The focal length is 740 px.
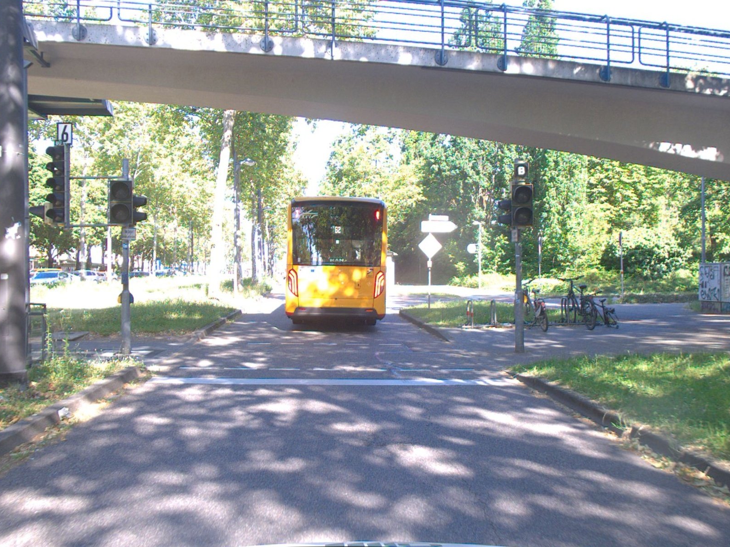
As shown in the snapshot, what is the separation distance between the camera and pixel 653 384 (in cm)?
881

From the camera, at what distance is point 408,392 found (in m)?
9.56

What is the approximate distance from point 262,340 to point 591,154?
868cm

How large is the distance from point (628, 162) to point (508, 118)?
12.8ft

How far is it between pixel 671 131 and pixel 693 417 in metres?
11.0

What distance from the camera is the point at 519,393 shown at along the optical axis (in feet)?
31.4

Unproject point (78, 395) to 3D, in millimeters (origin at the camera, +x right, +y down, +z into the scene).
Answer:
(-3202, 1305, 8157)

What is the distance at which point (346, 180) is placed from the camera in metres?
64.1

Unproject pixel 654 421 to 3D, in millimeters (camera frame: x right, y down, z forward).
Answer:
(2706, 1327, 6988)

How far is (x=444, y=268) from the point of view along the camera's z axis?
223 ft

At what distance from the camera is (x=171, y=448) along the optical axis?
6.44 m

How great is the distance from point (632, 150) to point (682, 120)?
1.19m

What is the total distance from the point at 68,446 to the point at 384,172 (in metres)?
50.2

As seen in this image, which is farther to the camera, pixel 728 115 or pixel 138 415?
pixel 728 115

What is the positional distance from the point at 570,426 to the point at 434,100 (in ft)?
30.5

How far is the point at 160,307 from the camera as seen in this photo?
23915 millimetres

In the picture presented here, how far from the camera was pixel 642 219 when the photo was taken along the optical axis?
56963 mm

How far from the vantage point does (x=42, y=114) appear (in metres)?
18.3

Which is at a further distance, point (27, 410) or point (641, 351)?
point (641, 351)

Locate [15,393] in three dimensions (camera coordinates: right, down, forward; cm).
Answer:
(-380, 125, 793)

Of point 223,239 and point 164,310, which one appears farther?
point 223,239

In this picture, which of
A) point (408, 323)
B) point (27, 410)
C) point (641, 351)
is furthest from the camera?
point (408, 323)

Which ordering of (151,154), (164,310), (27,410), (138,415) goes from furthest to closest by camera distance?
1. (151,154)
2. (164,310)
3. (138,415)
4. (27,410)
